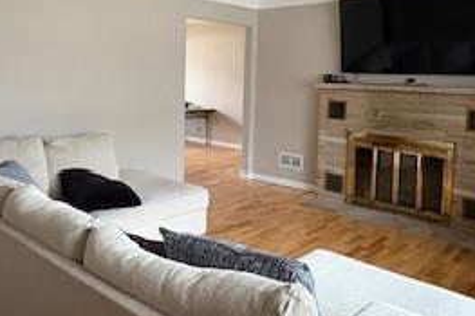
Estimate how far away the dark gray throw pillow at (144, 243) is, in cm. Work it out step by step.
Endpoints: (126, 234), (166, 251)
Actual span ≈ 15.8 cm
Span in pixels = √((166 - 126)² + (251 - 234)²) = 43 px
Focal length ≈ 450 px
Distance = focal length × actual span / span in pixels = 450 × 15.8 / 43 = 165.3 cm
